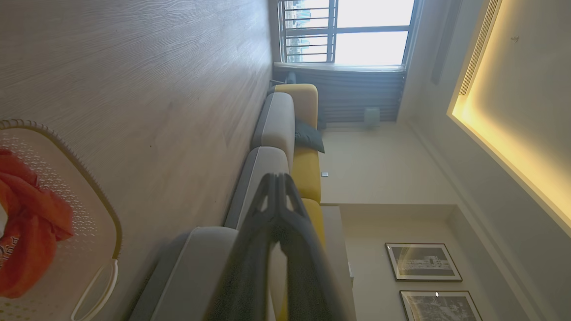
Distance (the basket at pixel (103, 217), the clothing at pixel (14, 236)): 0.12 metres
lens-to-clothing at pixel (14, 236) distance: 0.32 metres
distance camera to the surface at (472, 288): 2.32 metres
